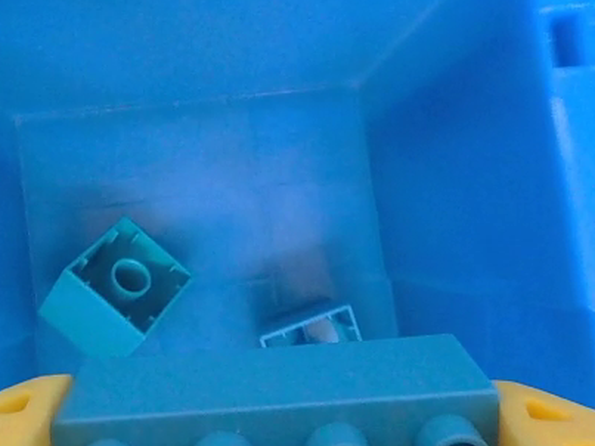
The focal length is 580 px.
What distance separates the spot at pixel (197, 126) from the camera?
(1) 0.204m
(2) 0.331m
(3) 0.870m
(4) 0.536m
1
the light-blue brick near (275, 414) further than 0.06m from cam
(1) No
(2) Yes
2
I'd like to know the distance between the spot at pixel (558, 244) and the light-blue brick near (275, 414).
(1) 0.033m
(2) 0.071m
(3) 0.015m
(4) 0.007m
2
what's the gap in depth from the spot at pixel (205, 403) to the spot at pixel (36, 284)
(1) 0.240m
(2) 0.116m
2
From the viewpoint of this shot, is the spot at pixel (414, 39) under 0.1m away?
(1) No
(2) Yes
1
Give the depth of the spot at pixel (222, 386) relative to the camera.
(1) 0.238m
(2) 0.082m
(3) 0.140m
2
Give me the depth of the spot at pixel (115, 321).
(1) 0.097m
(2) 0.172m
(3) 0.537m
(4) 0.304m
2
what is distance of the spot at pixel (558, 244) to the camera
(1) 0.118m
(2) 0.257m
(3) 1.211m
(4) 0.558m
1
